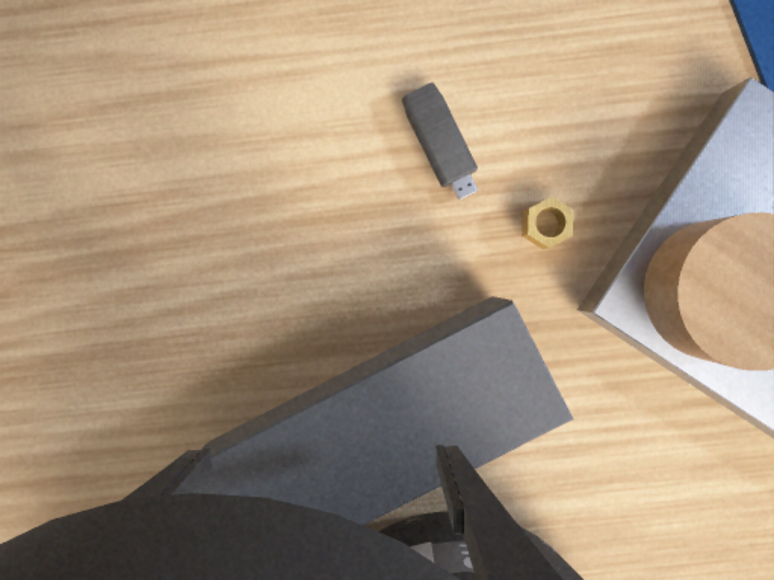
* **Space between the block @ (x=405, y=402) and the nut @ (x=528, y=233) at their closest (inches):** 1
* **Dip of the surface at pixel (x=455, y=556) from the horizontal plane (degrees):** 83
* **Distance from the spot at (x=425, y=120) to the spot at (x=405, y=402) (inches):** 4
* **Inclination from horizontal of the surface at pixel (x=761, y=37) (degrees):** 0
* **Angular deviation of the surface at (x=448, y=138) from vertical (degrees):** 89
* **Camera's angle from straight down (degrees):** 2
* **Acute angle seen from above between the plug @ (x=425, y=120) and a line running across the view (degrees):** 64
